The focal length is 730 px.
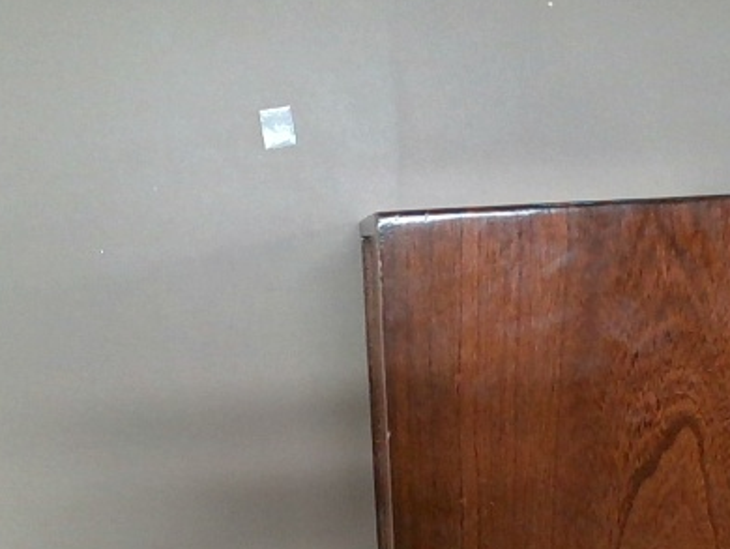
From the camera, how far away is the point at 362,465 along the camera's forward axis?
577mm

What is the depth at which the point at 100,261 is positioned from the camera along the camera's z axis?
55.9 centimetres

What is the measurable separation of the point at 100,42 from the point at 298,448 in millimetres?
346

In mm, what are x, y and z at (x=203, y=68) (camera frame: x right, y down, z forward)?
(-123, -155, 557)

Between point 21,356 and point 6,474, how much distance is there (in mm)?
97

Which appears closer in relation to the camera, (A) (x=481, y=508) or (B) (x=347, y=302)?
(A) (x=481, y=508)

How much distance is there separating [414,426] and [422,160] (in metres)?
0.26

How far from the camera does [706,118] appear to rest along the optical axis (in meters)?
0.58

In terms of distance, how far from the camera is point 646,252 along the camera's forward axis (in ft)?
1.22

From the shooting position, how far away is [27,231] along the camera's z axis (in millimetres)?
554

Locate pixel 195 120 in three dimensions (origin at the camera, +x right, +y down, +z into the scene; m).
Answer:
(-0.129, -0.116, 0.559)

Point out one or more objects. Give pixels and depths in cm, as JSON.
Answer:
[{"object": "small pale scrap", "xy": [277, 128], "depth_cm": 56.3}]

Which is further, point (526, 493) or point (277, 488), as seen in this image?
point (277, 488)

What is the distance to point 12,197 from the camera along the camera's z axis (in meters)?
0.55

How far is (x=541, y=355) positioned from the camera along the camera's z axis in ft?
1.21

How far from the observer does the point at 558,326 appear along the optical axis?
14.56 inches

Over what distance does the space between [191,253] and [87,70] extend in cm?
15.7
